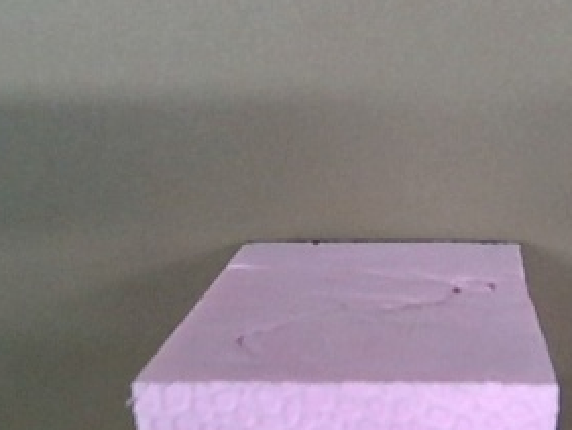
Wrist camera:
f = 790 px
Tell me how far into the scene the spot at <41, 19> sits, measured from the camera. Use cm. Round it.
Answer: 17 cm
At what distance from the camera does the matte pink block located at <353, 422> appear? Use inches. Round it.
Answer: 5 in
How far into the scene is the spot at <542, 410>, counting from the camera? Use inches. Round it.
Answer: 4 in
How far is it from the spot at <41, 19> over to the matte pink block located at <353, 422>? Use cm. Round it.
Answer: 11 cm
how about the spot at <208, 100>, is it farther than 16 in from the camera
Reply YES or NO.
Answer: NO
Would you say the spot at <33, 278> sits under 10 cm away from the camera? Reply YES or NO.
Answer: NO
